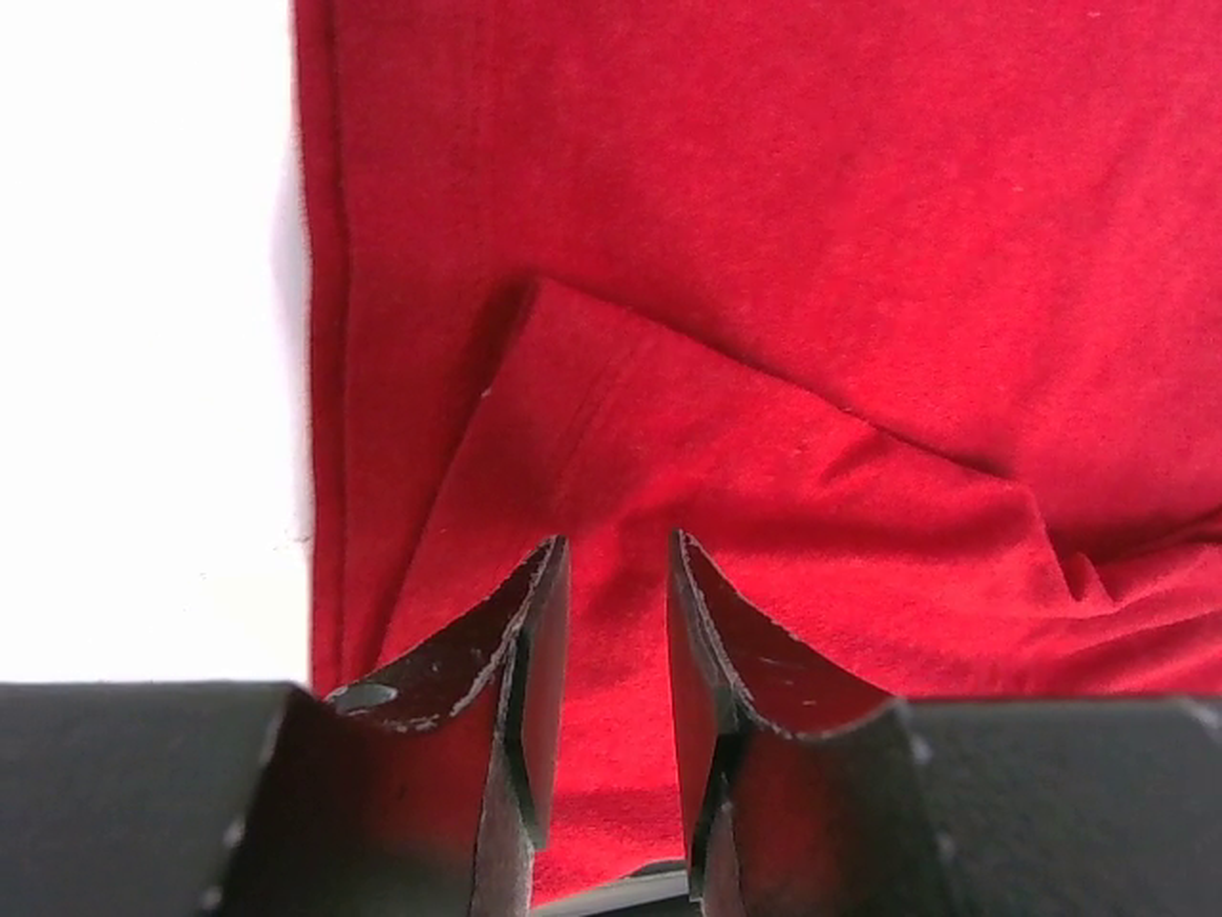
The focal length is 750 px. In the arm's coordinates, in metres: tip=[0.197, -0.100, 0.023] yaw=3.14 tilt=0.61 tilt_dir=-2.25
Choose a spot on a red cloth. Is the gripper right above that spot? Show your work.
Red cloth: pixel (888, 335)
Spot straight below the gripper: (591, 528)
Error right in the image ≈ 0.075 m
Error up in the image ≈ 0.034 m
Image right, in the arm's axes = (cos(yaw), sin(yaw)) = (cos(3.14), sin(3.14)) = (-1.000, 0.002)
Image up, in the arm's axes = (-sin(yaw), cos(yaw)) = (-0.002, -1.000)
Move = error right × image right + error up × image up = 0.075 × (-1.000, 0.002) + 0.034 × (-0.002, -1.000) = (-0.075, -0.034) m
Target = tip + move = (0.197, -0.100) + (-0.075, -0.034) = (0.122, -0.134) m
Distance to move = √((-0.075)² + (-0.034)²) = 0.082 m
Lined up (within 0.02 m)? 0.082 ≥ 0.02, so no
